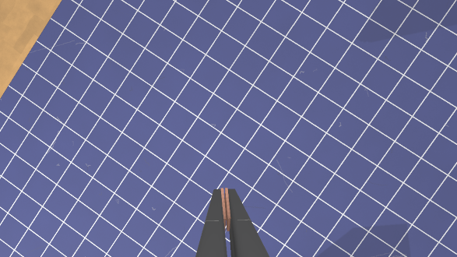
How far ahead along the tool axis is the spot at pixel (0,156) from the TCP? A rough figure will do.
7 cm.
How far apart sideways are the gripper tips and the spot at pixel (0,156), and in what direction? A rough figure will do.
17 cm to the left.
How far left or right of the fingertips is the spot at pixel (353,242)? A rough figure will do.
9 cm to the right.
